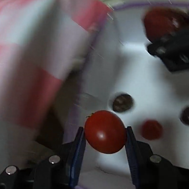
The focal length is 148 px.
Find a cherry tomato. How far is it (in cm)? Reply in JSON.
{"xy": [105, 131], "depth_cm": 10.5}
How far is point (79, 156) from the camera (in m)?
0.09
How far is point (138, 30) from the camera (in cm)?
29.9
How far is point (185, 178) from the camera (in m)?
0.06
